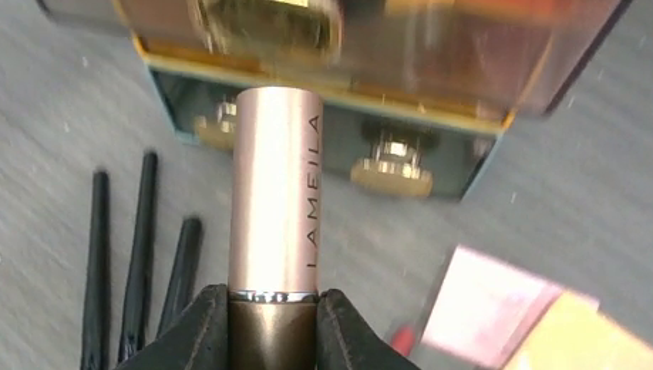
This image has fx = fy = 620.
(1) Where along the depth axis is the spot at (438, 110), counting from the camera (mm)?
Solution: 263 millimetres
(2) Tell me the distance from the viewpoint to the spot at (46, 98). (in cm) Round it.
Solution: 36 centimetres
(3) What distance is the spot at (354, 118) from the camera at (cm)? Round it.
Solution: 28 centimetres
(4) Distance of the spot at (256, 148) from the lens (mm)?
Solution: 141 millimetres
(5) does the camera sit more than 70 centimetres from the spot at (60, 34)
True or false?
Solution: false
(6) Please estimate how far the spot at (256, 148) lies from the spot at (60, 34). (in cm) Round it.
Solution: 29 centimetres
